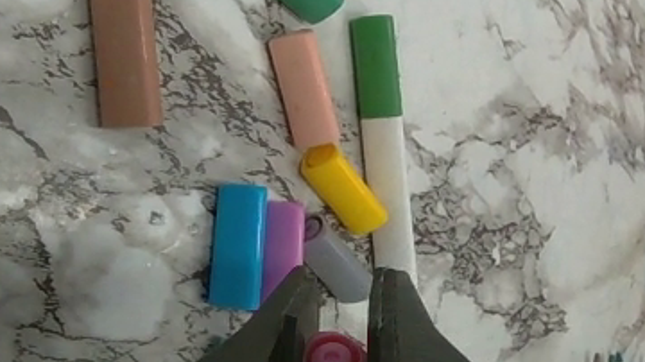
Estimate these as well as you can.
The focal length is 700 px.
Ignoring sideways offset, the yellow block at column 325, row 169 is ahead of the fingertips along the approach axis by 1.9in.
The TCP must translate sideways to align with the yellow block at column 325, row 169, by 0.3in left.
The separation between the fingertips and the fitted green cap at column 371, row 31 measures 3.5in.
